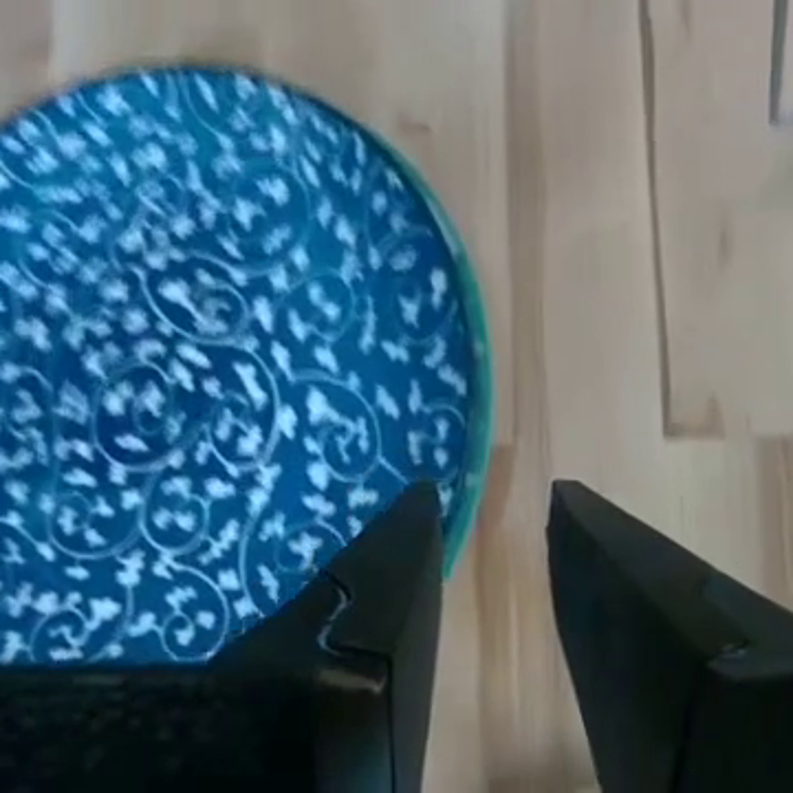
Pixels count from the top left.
> Which way should I jog the tool to line it up with the blue speckled plate at x=168, y=362, left or right?
Easy: left.
> Along the approach vector, what's the offset from the TCP to the blue speckled plate at x=168, y=362?
The blue speckled plate at x=168, y=362 is 114 mm ahead.
